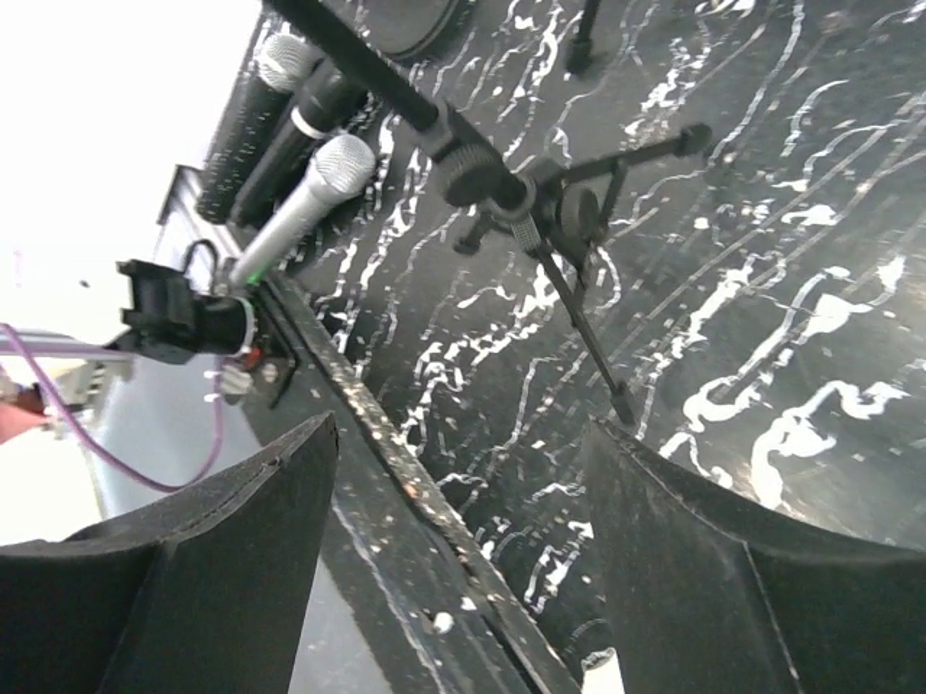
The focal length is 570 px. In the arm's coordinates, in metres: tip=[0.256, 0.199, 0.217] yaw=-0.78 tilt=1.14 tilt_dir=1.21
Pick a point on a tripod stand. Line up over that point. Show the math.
Tripod stand: at (541, 206)
Spot straight below the gripper: (710, 424)
Gap right in the image ~ -0.028 m
Gap up in the image ~ 0.093 m
Image right, in the arm's axes = (cos(yaw), sin(yaw)) = (cos(-0.78), sin(-0.78)) = (0.711, -0.703)
Image up, in the arm's axes = (-sin(yaw), cos(yaw)) = (0.703, 0.711)
Move = gap right * image right + gap up * image up = -0.028 * (0.711, -0.703) + 0.093 * (0.703, 0.711) = (0.045, 0.086) m
New position = tip + move = (0.256, 0.199) + (0.045, 0.086) = (0.301, 0.285) m
Length of the move = sqrt(0.045**2 + 0.086**2) = 0.097 m
Lined up already (within 0.02 m)? 0.097 >= 0.02, so no
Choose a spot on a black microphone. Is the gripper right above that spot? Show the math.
Black microphone: at (329, 97)
Spot straight below the gripper: (710, 424)
Gap right in the image ~ -0.295 m
Gap up in the image ~ 0.279 m
Image right, in the arm's axes = (cos(yaw), sin(yaw)) = (cos(-0.78), sin(-0.78)) = (0.711, -0.703)
Image up, in the arm's axes = (-sin(yaw), cos(yaw)) = (0.703, 0.711)
Move = gap right * image right + gap up * image up = -0.295 * (0.711, -0.703) + 0.279 * (0.703, 0.711) = (-0.014, 0.406) m
New position = tip + move = (0.256, 0.199) + (-0.014, 0.406) = (0.242, 0.605) m
Length of the move = sqrt((-0.014)**2 + 0.406**2) = 0.406 m
Lined up (within 0.02 m)? 0.406 >= 0.02, so no
